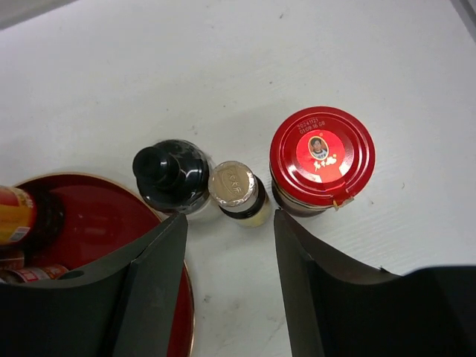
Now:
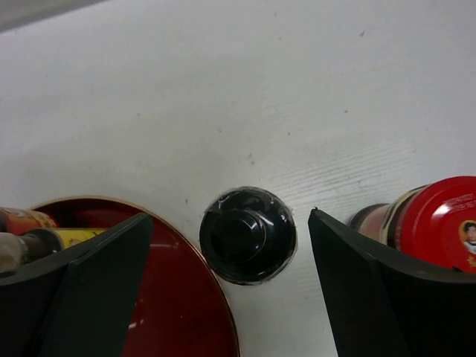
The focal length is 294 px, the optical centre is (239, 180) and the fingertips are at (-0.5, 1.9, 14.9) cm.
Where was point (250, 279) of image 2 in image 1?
[175, 206]
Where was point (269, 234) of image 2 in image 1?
[184, 170]
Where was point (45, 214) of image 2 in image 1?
[25, 192]
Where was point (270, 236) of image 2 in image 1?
[185, 172]
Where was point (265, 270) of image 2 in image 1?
[185, 198]
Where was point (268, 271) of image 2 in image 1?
[186, 198]
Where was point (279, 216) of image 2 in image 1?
[193, 157]
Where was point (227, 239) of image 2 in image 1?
[145, 168]
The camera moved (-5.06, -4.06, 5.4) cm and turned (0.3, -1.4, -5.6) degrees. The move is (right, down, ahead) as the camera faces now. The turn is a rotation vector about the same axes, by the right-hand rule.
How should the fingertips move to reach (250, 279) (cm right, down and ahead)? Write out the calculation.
Match in image 1: (175, 206)
Lens distortion: small
With the camera's turn undone = (175, 206) rotated by (-0.3, 1.4, 5.6) degrees = (180, 201)
Disparity in y = 201 − 279 = -78 px
Pixels from centre = 201 − 180 = 21 px
Depth = (focal length × move down − pixels from centre × move ahead) ÷ disparity = (294 × (-4.06) − 21 × 5.4) ÷ (-78) = (-1193.64 − 113.4) ÷ (-78) = -1307.04 ÷ (-78) = 16.8 cm
Right of the camera = (x − centre x) × depth ÷ focal length = (250 − 239) × 16.8 ÷ 294 = 0.6 cm
Down from the camera = (y − centre y) × depth ÷ focal length = (279 − 180) × 16.8 ÷ 294 = 5.7 cm
From the fingertips = (right, down, depth) − fingertips = (0.6, 5.7, 16.8) − (-0.5, 1.9, 14.9) = (1.1, 3.8, 1.9) cm
Would closing now pinch that exact spot? no
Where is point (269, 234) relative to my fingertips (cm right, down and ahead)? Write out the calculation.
Match in image 1: (184, 170)
Lens distortion: small
With the camera's turn undone = (184, 170) rotated by (-0.3, 1.4, 5.6) degrees = (193, 167)
Disparity in x = 193 − 269 = -76 px
Pixels from centre = 193 − 239 = -46 px
Depth = (focal length × move right − pixels from centre × move ahead) ÷ disparity = (294 × (-5.06) − (-46) × 5.4) ÷ (-76) = (-1487.64 − (-248.4)) ÷ (-76) = -1239.24 ÷ (-76) = 16.3 cm
Right of the camera = (x − centre x) × depth ÷ focal length = (269 − 239) × 16.3 ÷ 294 = 1.7 cm
Down from the camera = (y − centre y) × depth ÷ focal length = (234 − 180) × 16.3 ÷ 294 = 3.0 cm
From the fingertips = (right, down, depth) − fingertips = (1.7, 3.0, 16.3) − (-0.5, 1.9, 14.9) = (2.2, 1.1, 1.4) cm
Would closing now pinch that exact spot? maybe
